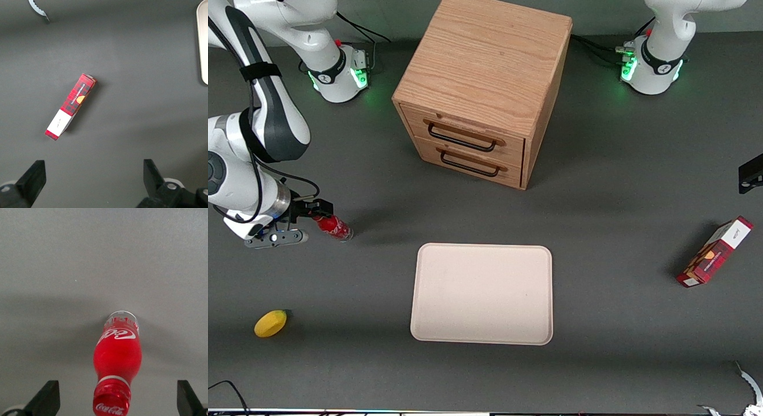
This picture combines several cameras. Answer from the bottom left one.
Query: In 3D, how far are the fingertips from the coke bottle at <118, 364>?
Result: That's about 2.2 centimeters.
